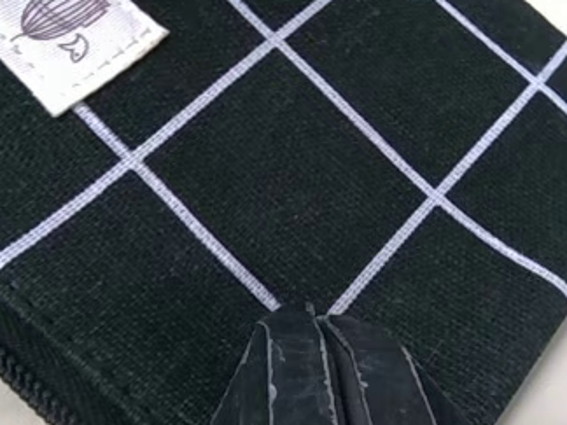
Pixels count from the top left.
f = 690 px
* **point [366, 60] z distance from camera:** 13.0 centimeters.
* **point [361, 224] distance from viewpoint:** 11.4 centimeters.
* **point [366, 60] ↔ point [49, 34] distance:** 5.6 centimeters.
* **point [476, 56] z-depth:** 13.8 centimeters.
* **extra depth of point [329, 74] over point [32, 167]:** 2.4 centimeters.
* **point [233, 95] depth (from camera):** 11.8 centimeters.
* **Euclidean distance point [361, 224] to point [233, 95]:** 3.1 centimeters.
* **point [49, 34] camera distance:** 11.3 centimeters.
